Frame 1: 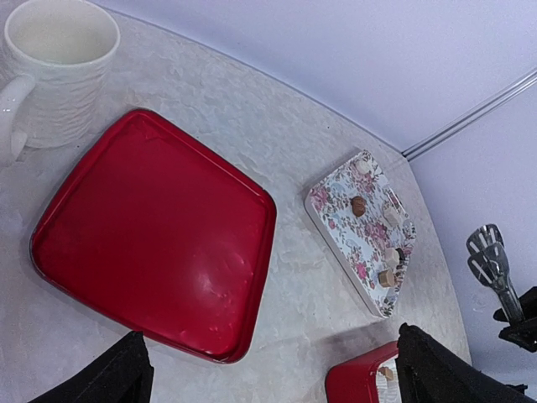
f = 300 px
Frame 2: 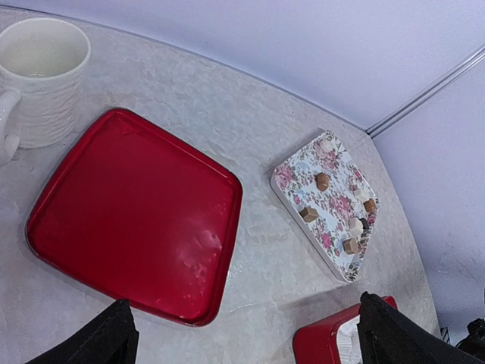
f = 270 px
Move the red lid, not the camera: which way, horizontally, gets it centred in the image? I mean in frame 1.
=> Right
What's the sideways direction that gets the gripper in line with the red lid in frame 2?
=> Left
